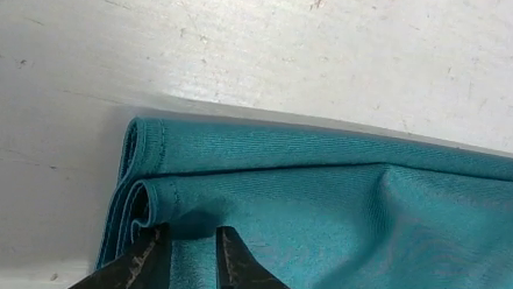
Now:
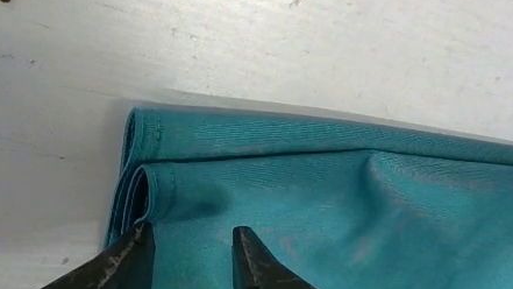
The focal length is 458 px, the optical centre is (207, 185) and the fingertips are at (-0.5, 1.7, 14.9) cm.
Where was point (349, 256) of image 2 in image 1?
[357, 276]
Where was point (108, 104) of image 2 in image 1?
[106, 110]
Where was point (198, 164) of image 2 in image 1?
[203, 178]
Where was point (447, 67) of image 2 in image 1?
[472, 78]
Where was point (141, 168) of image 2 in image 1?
[139, 183]
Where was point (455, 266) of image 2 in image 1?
[465, 287]
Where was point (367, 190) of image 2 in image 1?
[379, 207]
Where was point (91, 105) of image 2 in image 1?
[87, 111]
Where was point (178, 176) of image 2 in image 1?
[181, 190]
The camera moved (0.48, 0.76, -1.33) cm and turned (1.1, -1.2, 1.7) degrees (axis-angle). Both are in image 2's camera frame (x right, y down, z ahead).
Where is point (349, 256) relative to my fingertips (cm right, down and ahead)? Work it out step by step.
In image 1: (357, 276)
Lens distortion: small
Without the rotation = (357, 276) rotated by (-1.1, 1.2, -1.7) degrees = (371, 281)
Parallax in y = 281 - 256 = 25 px
Pixels from centre = 281 - 185 = 96 px
Depth = (focal length * move down - pixels from centre * move ahead) / parallax = (458 * 0.76 - 96 * (-1.33)) / 25 = (348.08 - (-127.68)) / 25 = 475.76 / 25 = 19.0 cm
Right of the camera = (x - centre x) * depth / focal length = (349 - 207) * 19.0 / 458 = 5.9 cm
Down from the camera = (y - centre y) * depth / focal length = (256 - 185) * 19.0 / 458 = 2.9 cm
Offset = (right, down, depth) - fingertips = (5.9, 2.9, 19.0) - (-0.5, 1.7, 14.9) = (6.4, 1.2, 4.1) cm
Would closing now pinch that exact spot? no
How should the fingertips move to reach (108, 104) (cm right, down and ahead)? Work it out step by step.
In image 1: (106, 110)
Lens distortion: small
Without the rotation = (106, 110) rotated by (-1.1, 1.2, -1.7) degrees = (114, 122)
Parallax in y = 122 - 104 = 18 px
Pixels from centre = 122 - 185 = -63 px
Depth = (focal length * move down - pixels from centre * move ahead) / parallax = (458 * 0.76 - (-63) * (-1.33)) / 18 = (348.08 - 83.79) / 18 = 264.29 / 18 = 14.7 cm
Right of the camera = (x - centre x) * depth / focal length = (108 - 207) * 14.7 / 458 = -3.2 cm
Down from the camera = (y - centre y) * depth / focal length = (104 - 185) * 14.7 / 458 = -2.6 cm
Offset = (right, down, depth) - fingertips = (-3.2, -2.6, 14.7) - (-0.5, 1.7, 14.9) = (-2.7, -4.3, -0.2) cm
Would closing now pinch that exact spot? no
